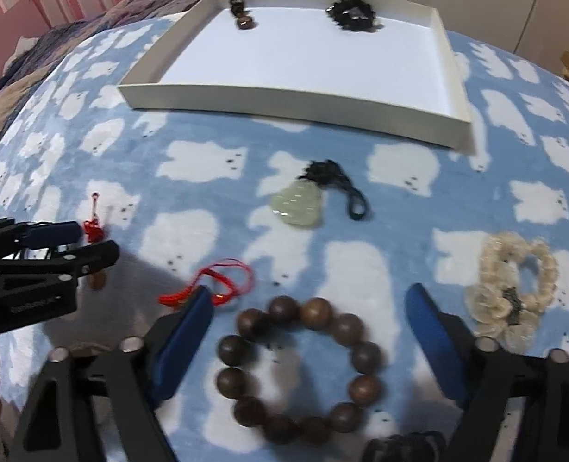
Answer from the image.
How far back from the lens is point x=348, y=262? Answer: The camera is 0.178 m from point x=348, y=262.
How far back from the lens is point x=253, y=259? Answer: The camera is 0.184 m from point x=253, y=259.
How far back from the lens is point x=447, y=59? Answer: The camera is 0.222 m from point x=447, y=59.
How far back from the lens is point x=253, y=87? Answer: The camera is 0.201 m from point x=253, y=87.
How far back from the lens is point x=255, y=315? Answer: The camera is 0.156 m from point x=255, y=315.
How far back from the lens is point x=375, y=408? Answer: The camera is 0.140 m from point x=375, y=408.
